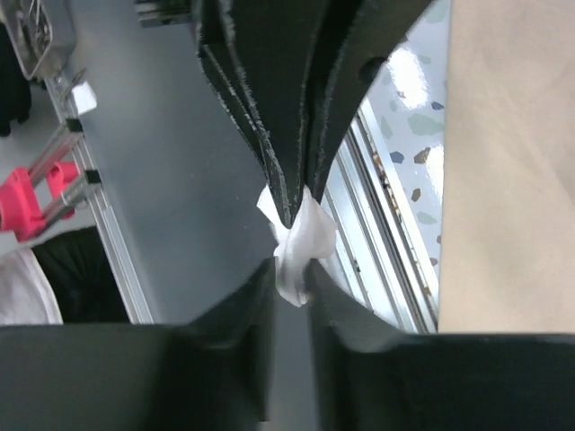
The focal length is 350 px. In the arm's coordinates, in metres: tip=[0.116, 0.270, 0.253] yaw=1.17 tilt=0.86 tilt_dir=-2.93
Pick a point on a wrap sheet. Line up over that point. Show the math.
Wrap sheet: pixel (508, 237)
Where the gripper would land: (433, 196)
Error right in the image ≈ 0.068 m
Error up in the image ≈ -0.032 m
Image right, in the arm's axes = (cos(yaw), sin(yaw)) = (cos(1.17), sin(1.17)) = (0.390, 0.921)
Image up, in the arm's axes = (-sin(yaw), cos(yaw)) = (-0.921, 0.390)
Move = error right × image right + error up × image up = 0.068 × (0.390, 0.921) + (-0.032) × (-0.921, 0.390) = (0.056, 0.050) m
Target = tip + move = (0.116, 0.270) + (0.056, 0.050) = (0.172, 0.320) m
Distance to move = √(0.056² + 0.050²) = 0.075 m
Lined up before the move (within 0.02 m)? 0.075 ≥ 0.02, so no
